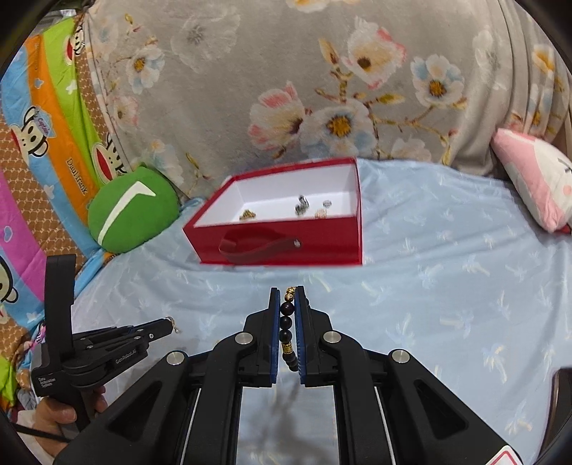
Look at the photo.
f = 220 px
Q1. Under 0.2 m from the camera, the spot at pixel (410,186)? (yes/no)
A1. No.

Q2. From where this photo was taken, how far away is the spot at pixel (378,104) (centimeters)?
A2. ~46.7 cm.

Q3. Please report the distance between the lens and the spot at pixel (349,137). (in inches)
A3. ~21.9 in.

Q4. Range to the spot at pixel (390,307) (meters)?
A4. ~0.256 m.

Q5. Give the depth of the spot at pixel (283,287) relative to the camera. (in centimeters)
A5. ~33.4 cm.

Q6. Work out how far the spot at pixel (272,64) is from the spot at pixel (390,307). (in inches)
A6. ~22.9 in.

